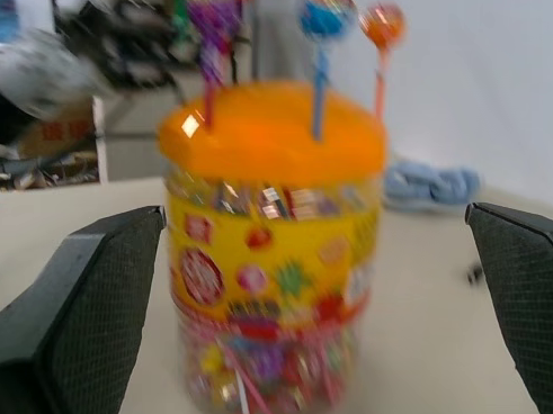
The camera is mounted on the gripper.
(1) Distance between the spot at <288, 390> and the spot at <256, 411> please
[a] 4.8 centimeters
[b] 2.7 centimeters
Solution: b
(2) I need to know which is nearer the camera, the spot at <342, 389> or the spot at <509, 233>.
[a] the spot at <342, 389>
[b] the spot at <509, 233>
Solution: b
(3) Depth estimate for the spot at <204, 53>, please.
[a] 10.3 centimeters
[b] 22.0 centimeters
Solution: b
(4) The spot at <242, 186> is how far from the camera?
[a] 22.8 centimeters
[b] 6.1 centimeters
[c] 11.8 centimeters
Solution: a
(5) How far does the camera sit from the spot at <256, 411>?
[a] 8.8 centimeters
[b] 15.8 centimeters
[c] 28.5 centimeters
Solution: c
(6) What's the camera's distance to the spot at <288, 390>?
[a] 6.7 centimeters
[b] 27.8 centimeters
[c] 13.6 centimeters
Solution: b
